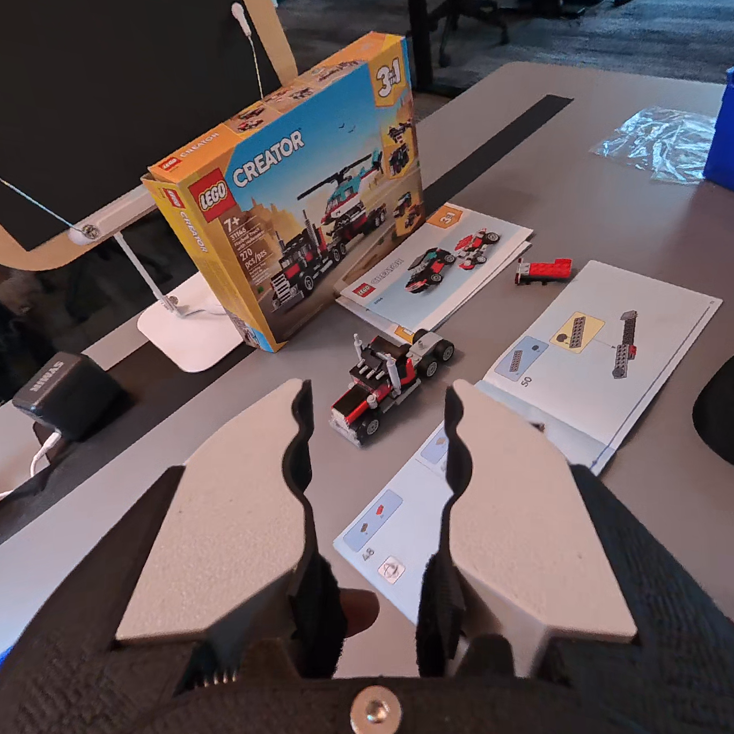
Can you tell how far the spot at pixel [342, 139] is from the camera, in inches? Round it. 17
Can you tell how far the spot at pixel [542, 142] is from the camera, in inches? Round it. 25
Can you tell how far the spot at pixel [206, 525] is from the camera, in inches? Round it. 3
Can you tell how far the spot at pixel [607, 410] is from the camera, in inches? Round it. 14
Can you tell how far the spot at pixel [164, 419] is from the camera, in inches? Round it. 18
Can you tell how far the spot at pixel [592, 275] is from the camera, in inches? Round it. 18
